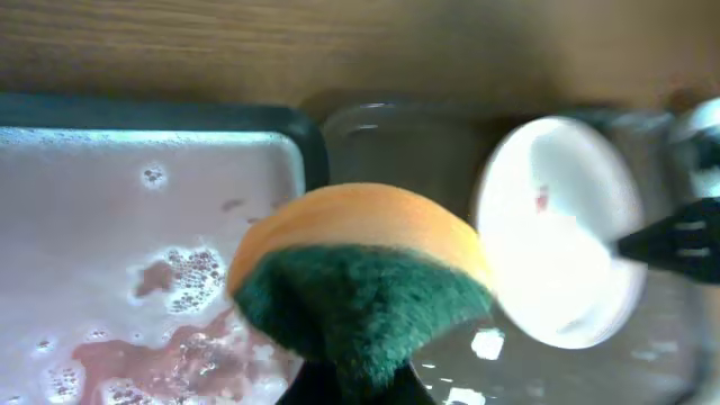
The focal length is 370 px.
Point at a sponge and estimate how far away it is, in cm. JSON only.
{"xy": [358, 277], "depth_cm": 7.1}
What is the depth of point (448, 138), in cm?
29.6
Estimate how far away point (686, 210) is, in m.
0.305
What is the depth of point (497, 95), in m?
0.329
